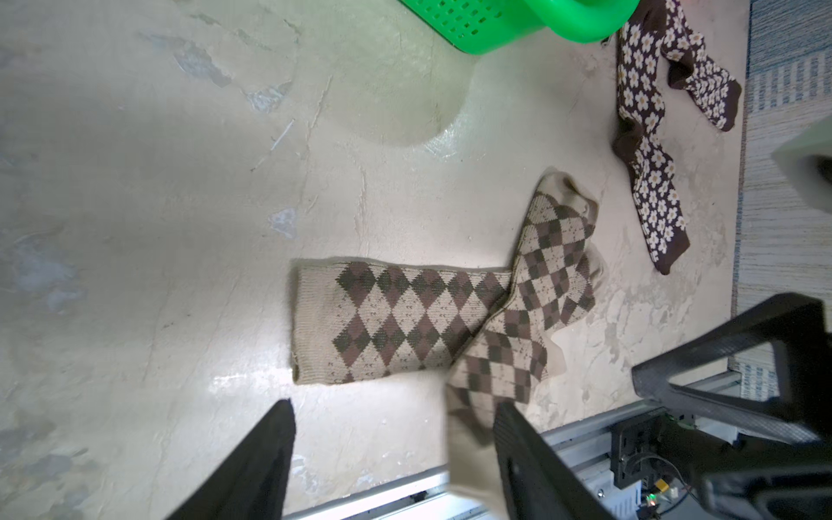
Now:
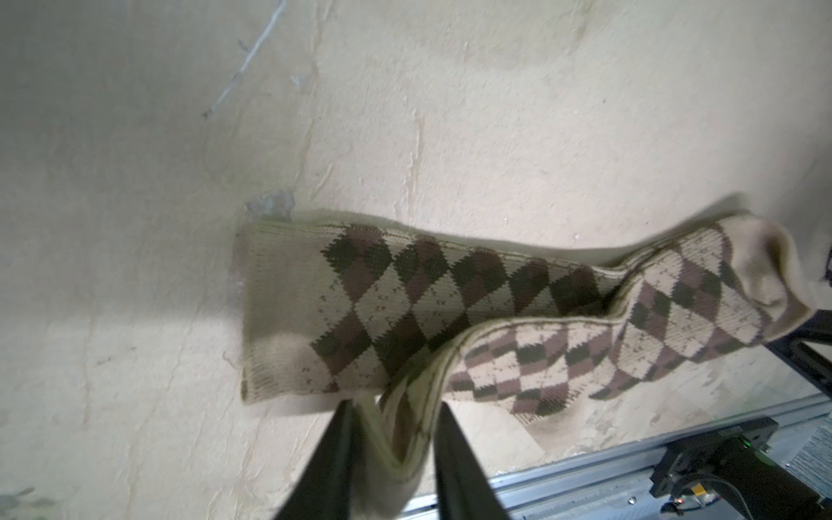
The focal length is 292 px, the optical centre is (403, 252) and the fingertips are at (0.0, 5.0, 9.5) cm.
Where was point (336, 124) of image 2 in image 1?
[319, 173]
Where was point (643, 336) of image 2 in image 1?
[534, 313]
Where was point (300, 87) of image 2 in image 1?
[300, 156]
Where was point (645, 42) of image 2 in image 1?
[474, 132]
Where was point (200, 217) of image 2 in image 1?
[242, 225]
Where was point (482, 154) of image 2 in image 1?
[400, 188]
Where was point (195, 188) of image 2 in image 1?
[242, 207]
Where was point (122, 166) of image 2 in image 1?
[205, 195]
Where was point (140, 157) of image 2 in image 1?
[215, 191]
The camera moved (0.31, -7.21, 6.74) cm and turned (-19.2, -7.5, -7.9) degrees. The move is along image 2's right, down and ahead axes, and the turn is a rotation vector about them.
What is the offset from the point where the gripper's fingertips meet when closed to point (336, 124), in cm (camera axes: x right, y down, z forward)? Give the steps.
Same point in image 1: (319, 173)
Lens distortion: small
Corrected for the turn = (319, 173) rotated by (19.2, 7.5, 7.9) degrees = (369, 47)
Shift in y = 47 - 124 = -77 px
Pixels from centre = 47 - 252 = -205 px
Depth = (focal length * move down - pixels from centre * move ahead) / shift = (292 * (-7.21) - (-205) * 6.74) / (-77) = (-2105.32 - (-1381.7)) / (-77) = -723.62 / (-77) = 9.4 cm
Right of the camera ~ -2.2 cm
Down from the camera ~ -3.9 cm
From the fingertips = (right, down, depth) - fingertips = (-2.2, -3.9, 9.4) - (0.0, 5.0, 9.5) = (-2.2, -8.9, -0.1) cm
Between the fingers? no
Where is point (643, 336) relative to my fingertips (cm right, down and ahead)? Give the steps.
Same point in image 1: (534, 313)
Lens distortion: small
Corrected for the turn = (534, 313) rotated by (19.2, 7.5, 7.9) degrees = (576, 236)
Shift in y = 236 - 336 = -100 px
Pixels from centre = 236 - 252 = -16 px
Depth = (focal length * move down - pixels from centre * move ahead) / shift = (292 * (-7.21) - (-16) * 6.74) / (-100) = (-2105.32 - (-107.84)) / (-100) = -1997.48 / (-100) = 20.0 cm
Right of the camera ~ 16.6 cm
Down from the camera ~ 5.4 cm
From the fingertips = (right, down, depth) - fingertips = (16.6, 5.4, 20.0) - (0.0, 5.0, 9.5) = (16.6, 0.4, 10.5) cm
Between the fingers? no
